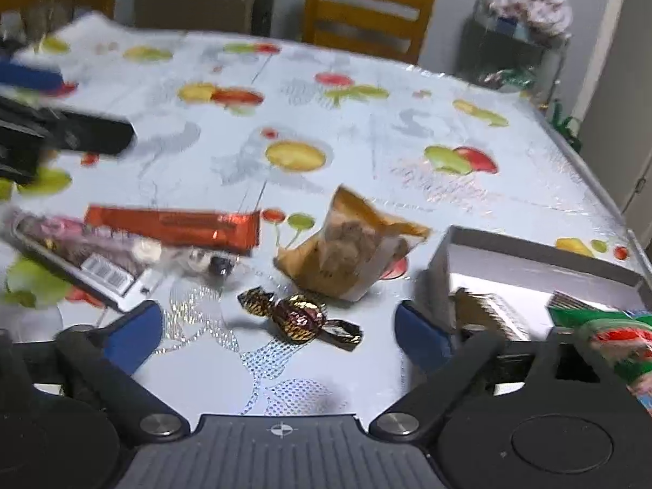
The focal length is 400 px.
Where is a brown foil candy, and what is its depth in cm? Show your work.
Position in the image: (300, 317)
Opposite edges: (288, 339), (310, 300)
Size in the image = √((310 - 288)² + (339 - 300)²) = 45 px
Actual size ≈ 2.4 cm
Depth = focal length × actual size / size in the image = 400 × 2.4 / 45 = 21.3 cm
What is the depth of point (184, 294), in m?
0.225
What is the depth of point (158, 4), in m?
1.074
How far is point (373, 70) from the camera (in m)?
0.594
